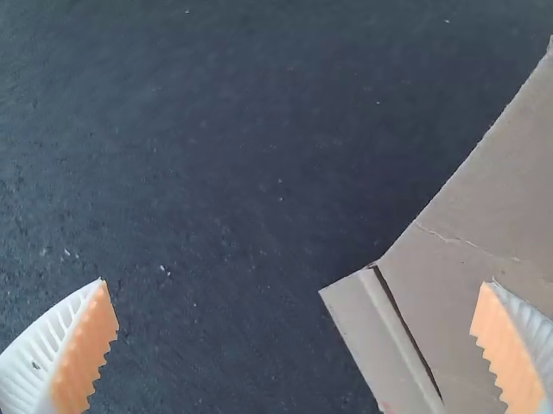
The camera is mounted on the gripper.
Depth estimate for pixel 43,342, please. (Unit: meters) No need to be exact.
Roughly 0.10 meters.
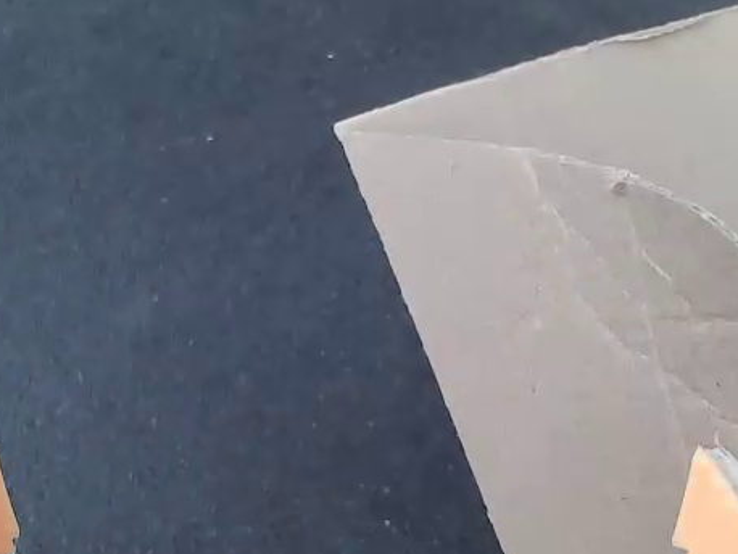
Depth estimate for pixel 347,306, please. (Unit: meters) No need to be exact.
Roughly 0.30 meters.
